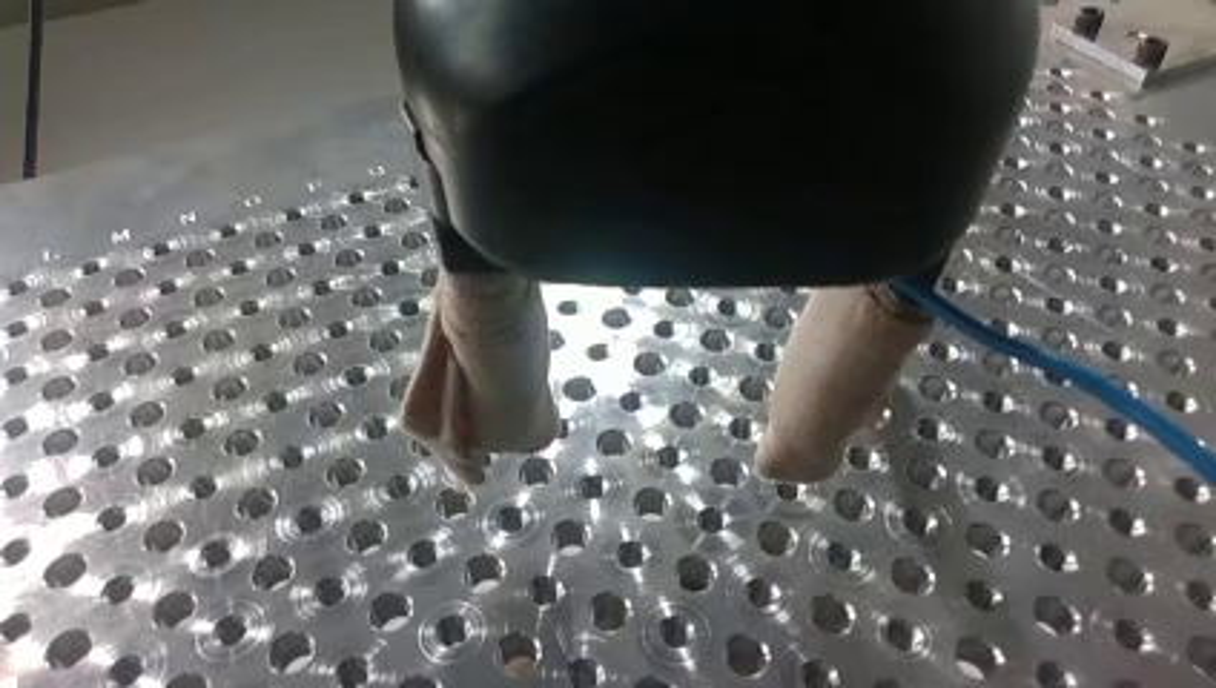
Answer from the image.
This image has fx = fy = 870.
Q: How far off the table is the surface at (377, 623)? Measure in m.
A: roughly 0.000 m
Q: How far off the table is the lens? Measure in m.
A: roughly 0.160 m
